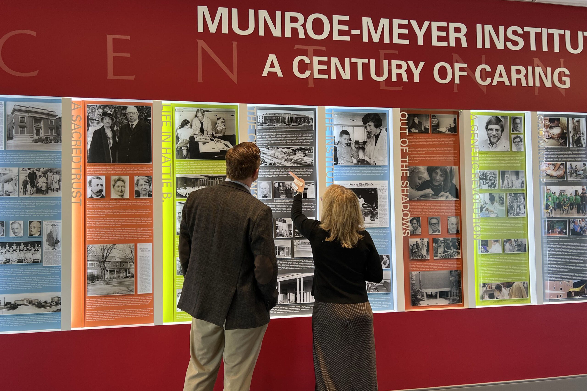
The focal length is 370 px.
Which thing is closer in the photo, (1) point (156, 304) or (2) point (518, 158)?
(1) point (156, 304)

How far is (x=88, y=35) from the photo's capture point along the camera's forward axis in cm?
282

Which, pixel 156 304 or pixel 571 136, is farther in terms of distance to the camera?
pixel 571 136

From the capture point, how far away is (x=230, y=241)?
6.88 feet

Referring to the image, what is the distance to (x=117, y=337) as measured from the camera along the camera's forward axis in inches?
109

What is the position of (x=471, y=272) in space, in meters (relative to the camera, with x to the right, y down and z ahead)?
(1.54, 0.67, 3.23)

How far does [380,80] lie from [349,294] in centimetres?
185

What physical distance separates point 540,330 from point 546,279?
0.45 meters

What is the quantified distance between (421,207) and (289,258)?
1.22m

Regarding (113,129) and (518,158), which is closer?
(113,129)

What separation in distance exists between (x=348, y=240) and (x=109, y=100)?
211cm

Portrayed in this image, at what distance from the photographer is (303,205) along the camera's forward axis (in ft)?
10.2

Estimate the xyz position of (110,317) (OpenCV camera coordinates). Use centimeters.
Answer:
(-139, 93, 284)

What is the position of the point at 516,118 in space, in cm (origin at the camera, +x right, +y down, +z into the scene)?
(203, -71, 342)

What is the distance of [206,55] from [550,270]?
11.6 feet

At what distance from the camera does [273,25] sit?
3047 mm

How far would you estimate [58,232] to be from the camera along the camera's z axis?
109 inches

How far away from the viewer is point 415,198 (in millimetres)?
3238

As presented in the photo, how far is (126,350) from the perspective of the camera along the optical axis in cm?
278

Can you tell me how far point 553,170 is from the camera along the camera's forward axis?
3449 millimetres

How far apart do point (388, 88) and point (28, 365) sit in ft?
11.4
